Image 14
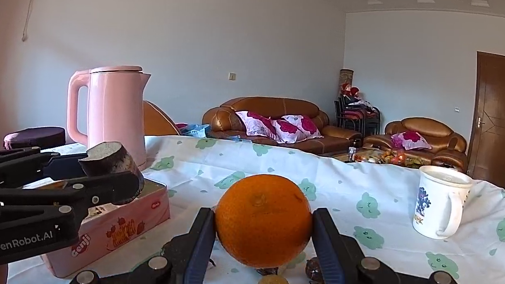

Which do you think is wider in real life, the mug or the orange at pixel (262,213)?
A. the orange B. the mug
B.
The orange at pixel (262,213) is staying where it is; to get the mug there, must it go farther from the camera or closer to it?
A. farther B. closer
B.
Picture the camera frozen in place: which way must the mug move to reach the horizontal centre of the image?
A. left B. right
A.
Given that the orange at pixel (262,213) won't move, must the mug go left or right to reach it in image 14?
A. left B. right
A.
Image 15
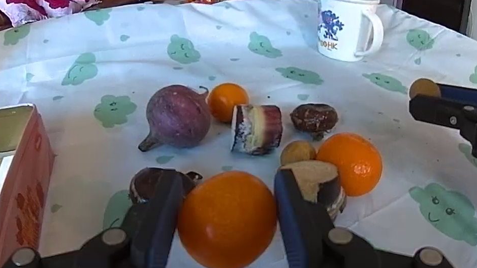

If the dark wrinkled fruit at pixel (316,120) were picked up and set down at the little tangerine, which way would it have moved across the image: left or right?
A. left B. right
A.
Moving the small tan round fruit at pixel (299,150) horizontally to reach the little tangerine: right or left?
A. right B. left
B.
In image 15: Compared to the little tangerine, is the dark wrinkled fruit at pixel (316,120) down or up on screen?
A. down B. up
B.
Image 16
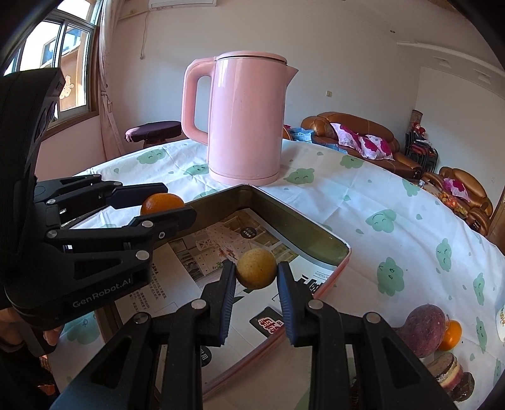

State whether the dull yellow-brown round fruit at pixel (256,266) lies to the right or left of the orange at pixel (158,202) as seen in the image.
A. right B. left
A.
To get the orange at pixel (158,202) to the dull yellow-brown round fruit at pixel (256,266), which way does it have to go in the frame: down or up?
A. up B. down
B.
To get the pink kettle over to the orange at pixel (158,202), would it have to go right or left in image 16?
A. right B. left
B.
